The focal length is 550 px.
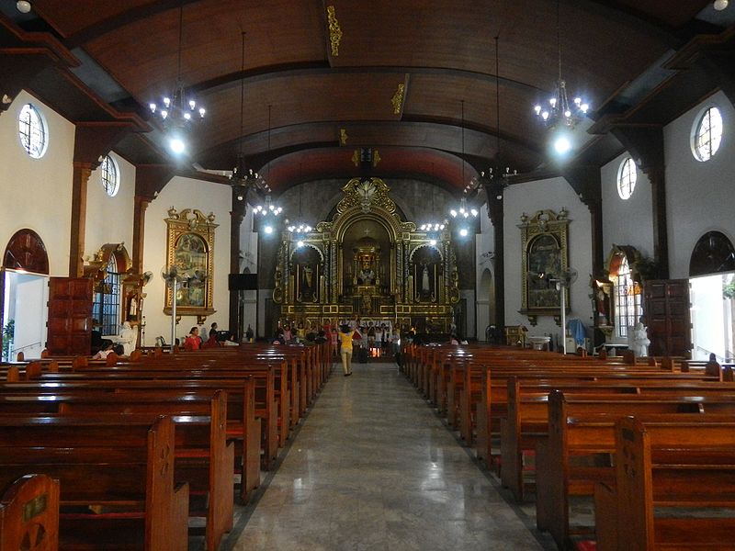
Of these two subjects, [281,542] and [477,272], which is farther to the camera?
[477,272]

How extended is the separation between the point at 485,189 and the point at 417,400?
33.5 ft

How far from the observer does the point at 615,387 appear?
4.62 m

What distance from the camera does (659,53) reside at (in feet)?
32.9

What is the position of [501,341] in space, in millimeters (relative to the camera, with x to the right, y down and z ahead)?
(4435, 2179, 18344)

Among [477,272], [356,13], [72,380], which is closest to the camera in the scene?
[72,380]

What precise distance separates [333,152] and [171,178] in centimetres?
736

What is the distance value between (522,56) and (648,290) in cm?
572

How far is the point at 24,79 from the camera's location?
876 cm

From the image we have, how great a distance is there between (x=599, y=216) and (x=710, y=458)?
14746 millimetres

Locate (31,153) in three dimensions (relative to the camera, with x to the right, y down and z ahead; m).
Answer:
(-6.51, -2.36, 10.71)

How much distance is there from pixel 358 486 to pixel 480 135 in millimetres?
15219

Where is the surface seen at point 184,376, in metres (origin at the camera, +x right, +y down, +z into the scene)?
(-1.90, 1.04, 5.74)

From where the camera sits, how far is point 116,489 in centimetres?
244

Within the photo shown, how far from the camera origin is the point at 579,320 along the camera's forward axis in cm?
1681

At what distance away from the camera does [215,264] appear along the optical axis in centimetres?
1850

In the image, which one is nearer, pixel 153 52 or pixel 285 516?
pixel 285 516

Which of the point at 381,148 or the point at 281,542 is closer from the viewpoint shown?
the point at 281,542

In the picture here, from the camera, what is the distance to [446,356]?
28.8 feet

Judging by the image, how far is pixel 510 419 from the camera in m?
4.46

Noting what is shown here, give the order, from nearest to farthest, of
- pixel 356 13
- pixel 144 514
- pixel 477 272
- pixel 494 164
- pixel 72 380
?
pixel 144 514 < pixel 72 380 < pixel 356 13 < pixel 494 164 < pixel 477 272

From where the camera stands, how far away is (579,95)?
41.3ft

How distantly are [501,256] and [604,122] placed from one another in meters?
7.38
